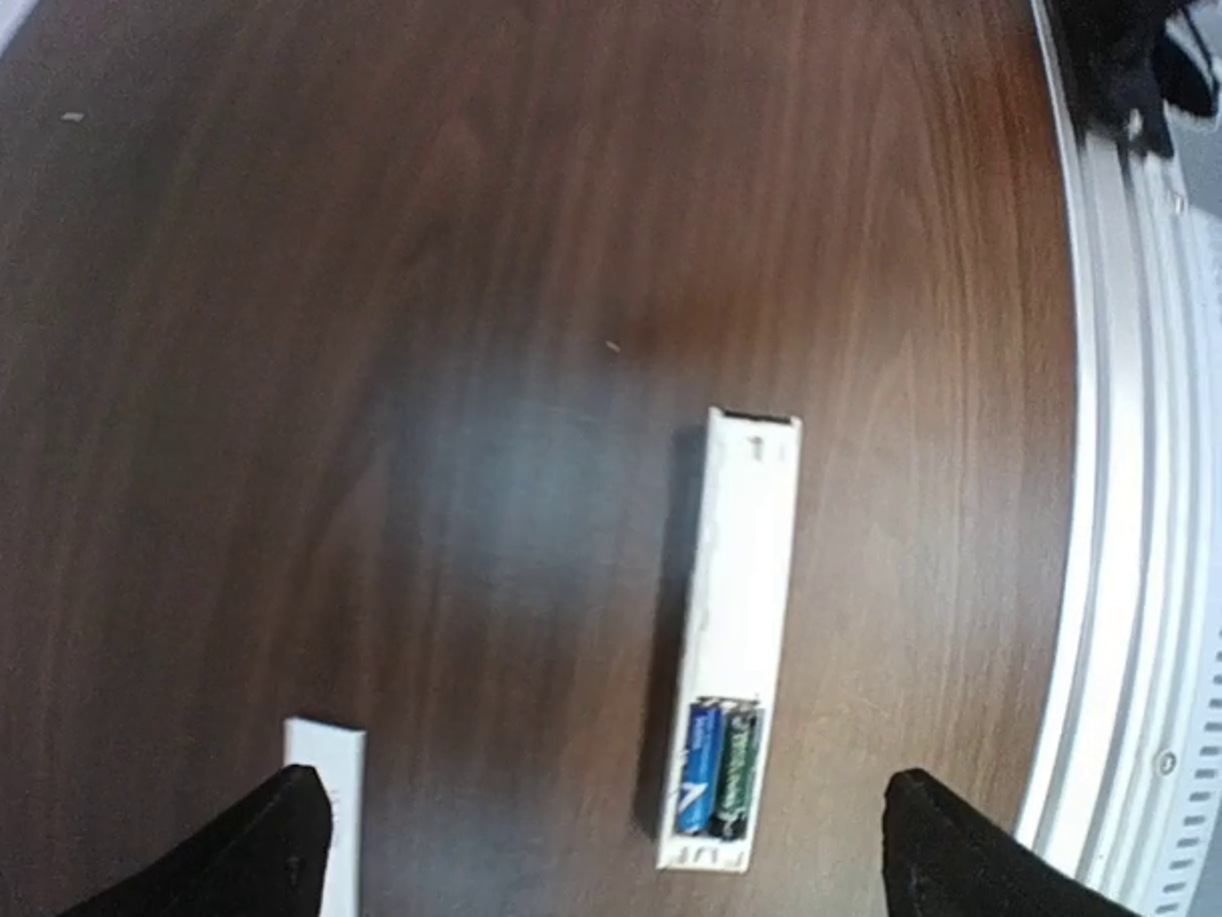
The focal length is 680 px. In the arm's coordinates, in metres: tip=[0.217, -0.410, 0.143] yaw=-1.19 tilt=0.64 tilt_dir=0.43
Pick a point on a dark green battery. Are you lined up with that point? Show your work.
Dark green battery: at (743, 727)
Going straight down, the gripper lands at: (615, 702)
Error right in the image ≈ 0.041 m
Error up in the image ≈ -0.006 m
Image right, in the arm's axes = (cos(yaw), sin(yaw)) = (cos(-1.19), sin(-1.19)) = (0.372, -0.928)
Image up, in the arm's axes = (-sin(yaw), cos(yaw)) = (0.928, 0.372)
Move = error right × image right + error up × image up = 0.041 × (0.372, -0.928) + (-0.006) × (0.928, 0.372) = (0.010, -0.040) m
New position = tip + move = (0.217, -0.410) + (0.010, -0.040) = (0.227, -0.450) m
Length of the move = √(0.010² + (-0.040)²) = 0.041 m
Lined up (within 0.02 m)? 0.041 ≥ 0.02, so no
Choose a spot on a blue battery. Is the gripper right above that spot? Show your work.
Blue battery: at (697, 787)
Going straight down, the gripper lands at: (615, 702)
Error right in the image ≈ 0.026 m
Error up in the image ≈ -0.026 m
Image right, in the arm's axes = (cos(yaw), sin(yaw)) = (cos(-1.19), sin(-1.19)) = (0.372, -0.928)
Image up, in the arm's axes = (-sin(yaw), cos(yaw)) = (0.928, 0.372)
Move = error right × image right + error up × image up = 0.026 × (0.372, -0.928) + (-0.026) × (0.928, 0.372) = (-0.014, -0.034) m
New position = tip + move = (0.217, -0.410) + (-0.014, -0.034) = (0.203, -0.444) m
Length of the move = √((-0.014)² + (-0.034)²) = 0.037 m
Lined up (within 0.02 m)? 0.037 ≥ 0.02, so no
